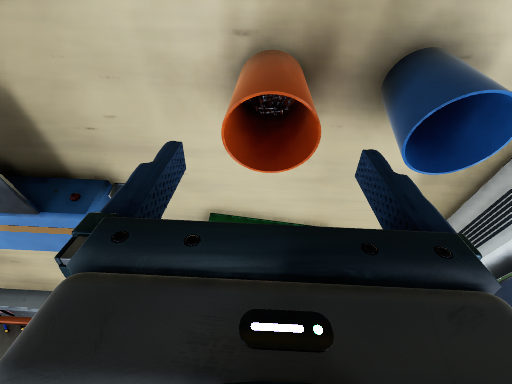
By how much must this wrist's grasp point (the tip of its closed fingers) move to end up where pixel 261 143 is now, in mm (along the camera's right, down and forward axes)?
(-5, -24, 73)

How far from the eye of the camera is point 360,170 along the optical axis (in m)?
0.156

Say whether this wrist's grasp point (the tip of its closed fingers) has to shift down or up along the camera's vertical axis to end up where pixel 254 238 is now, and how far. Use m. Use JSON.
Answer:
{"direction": "down", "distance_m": 0.035}

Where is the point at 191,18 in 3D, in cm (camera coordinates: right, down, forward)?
(-5.3, -14.1, 20.6)

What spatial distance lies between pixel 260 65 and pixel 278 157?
0.246 ft

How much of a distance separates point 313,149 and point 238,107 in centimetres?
8.4

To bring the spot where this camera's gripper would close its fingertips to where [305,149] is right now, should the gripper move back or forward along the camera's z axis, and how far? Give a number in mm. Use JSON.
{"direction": "forward", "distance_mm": 46}

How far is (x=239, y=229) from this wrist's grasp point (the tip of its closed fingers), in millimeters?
93

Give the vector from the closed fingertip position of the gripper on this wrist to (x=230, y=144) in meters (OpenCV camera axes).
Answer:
(-0.030, -0.017, 0.042)

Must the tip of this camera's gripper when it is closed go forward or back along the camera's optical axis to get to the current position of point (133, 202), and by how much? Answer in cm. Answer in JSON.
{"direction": "back", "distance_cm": 5.6}

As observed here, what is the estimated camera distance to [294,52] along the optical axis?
22.2 cm

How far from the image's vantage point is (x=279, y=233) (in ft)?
0.248

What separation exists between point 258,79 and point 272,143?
69 millimetres

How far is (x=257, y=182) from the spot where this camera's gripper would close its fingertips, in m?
0.191

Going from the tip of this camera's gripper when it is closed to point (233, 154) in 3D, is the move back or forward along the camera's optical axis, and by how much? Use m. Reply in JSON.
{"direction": "forward", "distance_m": 0.043}

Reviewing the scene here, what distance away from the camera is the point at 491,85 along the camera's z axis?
15.8 centimetres

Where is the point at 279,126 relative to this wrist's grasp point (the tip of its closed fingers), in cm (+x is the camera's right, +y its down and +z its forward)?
(1.3, -4.3, 8.6)

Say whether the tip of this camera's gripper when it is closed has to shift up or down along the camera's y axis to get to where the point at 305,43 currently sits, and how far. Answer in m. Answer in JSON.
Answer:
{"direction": "up", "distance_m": 0.106}

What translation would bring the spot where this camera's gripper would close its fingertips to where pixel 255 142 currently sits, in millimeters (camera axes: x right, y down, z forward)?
(-10, -25, 71)

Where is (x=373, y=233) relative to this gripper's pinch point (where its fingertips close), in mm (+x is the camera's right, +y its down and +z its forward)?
(26, 34, -86)
